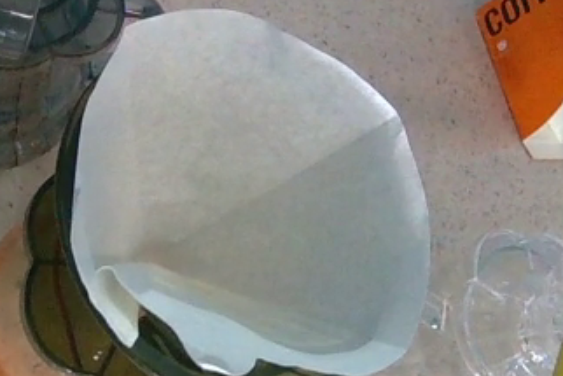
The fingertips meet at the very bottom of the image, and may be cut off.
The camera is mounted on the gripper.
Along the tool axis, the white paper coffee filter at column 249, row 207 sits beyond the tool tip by 4.6 in.
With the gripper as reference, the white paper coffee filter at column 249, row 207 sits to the right.
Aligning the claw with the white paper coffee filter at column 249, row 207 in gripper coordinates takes 0.4 in to the right and 2.3 in down.
